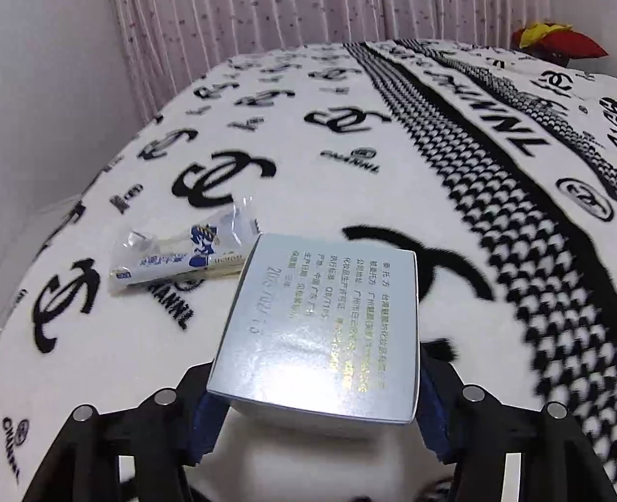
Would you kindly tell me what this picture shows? The picture shows a pale box with printed Chinese text held between the jaws of a black gripper, over a white cover with black logos and a small wrapped item lying on it.
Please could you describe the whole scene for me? A black gripper with dark blue pads holds a pale box printed with Chinese text in front of what looks like a bed. The white cover has black interlocking logos, lettering and a houndstooth-style band, and a small item in a clear, blue-printed wrapper lies on it. Patterned curtains hang at the back, and something red and yellow sits in the far right corner.
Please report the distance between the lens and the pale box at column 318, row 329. 8.9cm.
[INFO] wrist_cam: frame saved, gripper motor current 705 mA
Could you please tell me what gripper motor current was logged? The logged gripper motor current was 705 mA.
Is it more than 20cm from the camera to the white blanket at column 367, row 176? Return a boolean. True
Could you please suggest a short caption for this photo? A gripper holds a small pale box above a black-and-white patterned bed cover.
